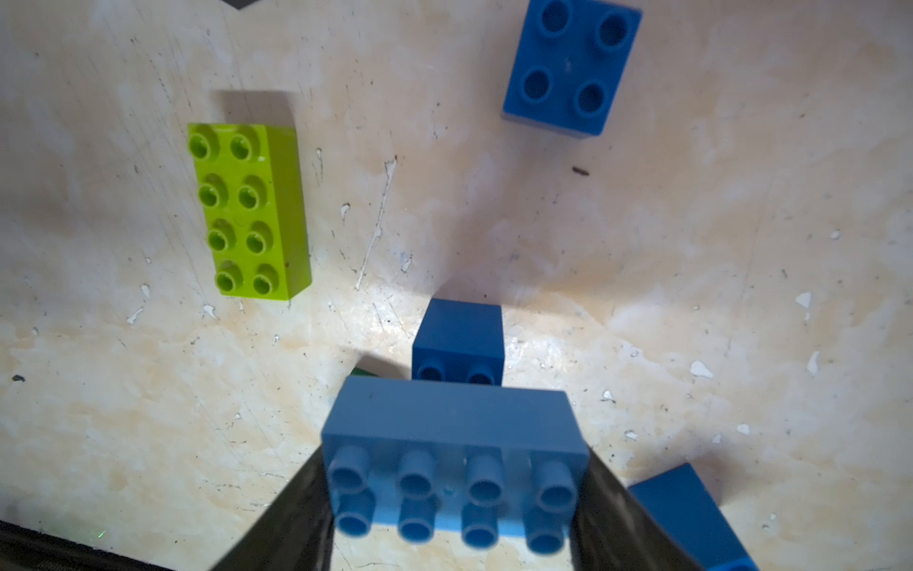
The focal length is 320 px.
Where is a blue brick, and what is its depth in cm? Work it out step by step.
Location: (578, 34)
Edges: (517, 50), (620, 76)
Size in pixels = √((620 - 517)² + (76 - 50)²) = 106 px
True size ≈ 3.1 cm
Depth = focal length × true size / size in pixels = 320 × 3.1 / 106 = 9.4 cm
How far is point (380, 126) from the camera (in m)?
0.126
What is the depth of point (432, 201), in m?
0.132
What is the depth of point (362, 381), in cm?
9.1
